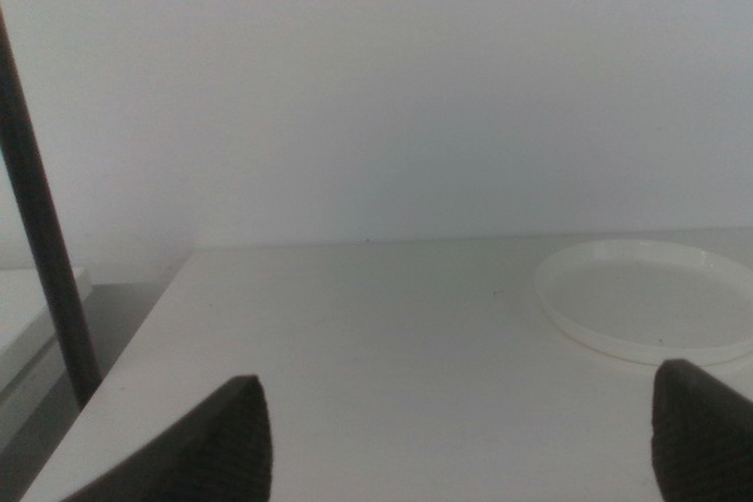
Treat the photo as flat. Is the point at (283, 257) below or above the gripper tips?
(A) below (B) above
B

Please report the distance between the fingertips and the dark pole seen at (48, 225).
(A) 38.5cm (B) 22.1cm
A

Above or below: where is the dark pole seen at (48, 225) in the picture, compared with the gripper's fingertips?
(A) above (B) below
A

